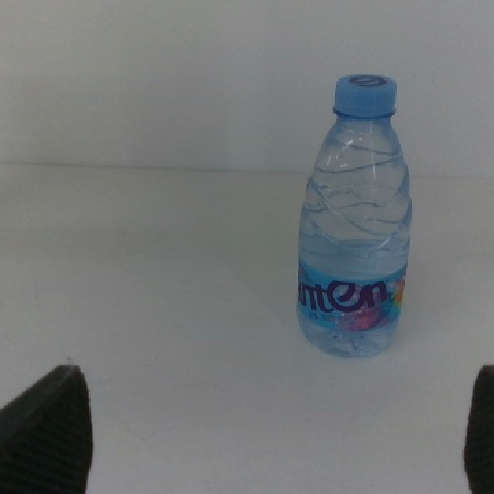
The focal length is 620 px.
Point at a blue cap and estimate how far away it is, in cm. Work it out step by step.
Pixel: (364, 91)
Edges: (335, 96), (394, 96)
Apparent size = 394 - 335 = 59 px
Actual size ≈ 2.9 cm
Depth = focal length · actual size / apparent size = 620 · 2.9 / 59 = 30.5 cm
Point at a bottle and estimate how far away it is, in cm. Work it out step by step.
Pixel: (354, 221)
Edges: (348, 356), (362, 75)
Apparent size = √((362 - 348)² + (356 - 75)²) = 281 px
Actual size ≈ 16.5 cm
Depth = focal length · actual size / apparent size = 620 · 16.5 / 281 = 36.4 cm
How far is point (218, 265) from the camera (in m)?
0.479
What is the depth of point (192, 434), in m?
0.328
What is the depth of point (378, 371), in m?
0.372
